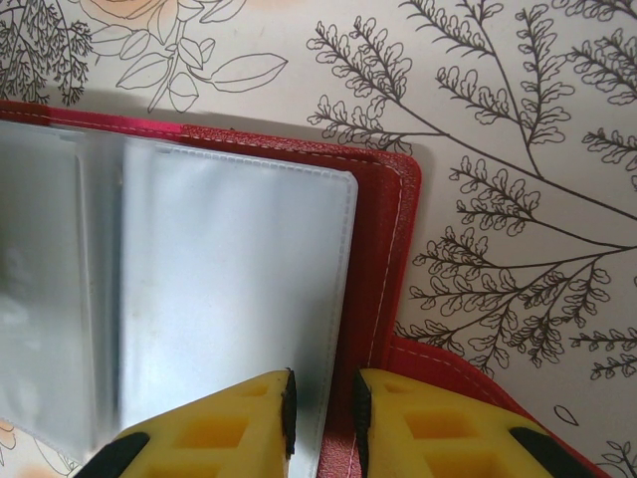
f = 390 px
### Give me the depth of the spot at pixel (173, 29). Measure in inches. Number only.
3.9

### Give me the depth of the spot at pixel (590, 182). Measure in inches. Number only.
3.0

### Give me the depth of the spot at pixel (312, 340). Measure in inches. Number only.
3.5

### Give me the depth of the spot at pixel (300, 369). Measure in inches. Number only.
3.6

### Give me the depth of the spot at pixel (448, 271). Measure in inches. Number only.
3.4

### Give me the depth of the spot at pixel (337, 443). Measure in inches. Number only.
3.8

